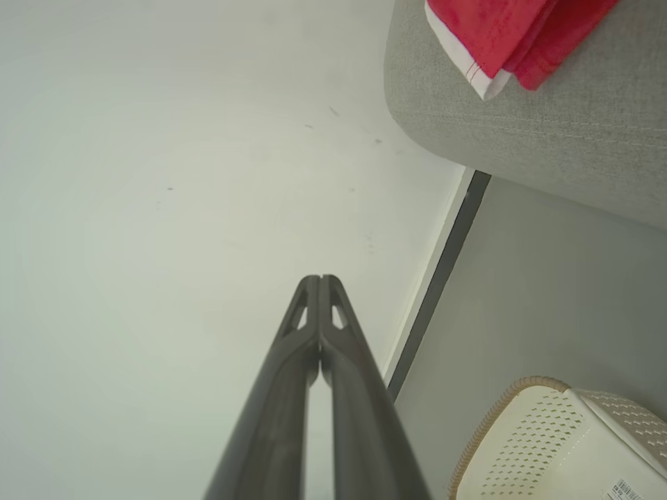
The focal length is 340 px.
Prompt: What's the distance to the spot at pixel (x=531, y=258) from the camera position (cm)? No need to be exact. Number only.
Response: 56

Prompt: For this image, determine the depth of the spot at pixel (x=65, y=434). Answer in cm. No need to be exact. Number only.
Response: 74

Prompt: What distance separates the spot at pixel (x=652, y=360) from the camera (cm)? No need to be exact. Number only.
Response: 37

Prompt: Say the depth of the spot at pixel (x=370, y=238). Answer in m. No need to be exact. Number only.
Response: 0.68

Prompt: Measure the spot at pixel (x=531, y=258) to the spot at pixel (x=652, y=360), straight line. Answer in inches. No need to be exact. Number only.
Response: 9

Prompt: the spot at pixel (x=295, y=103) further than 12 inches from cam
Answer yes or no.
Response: yes

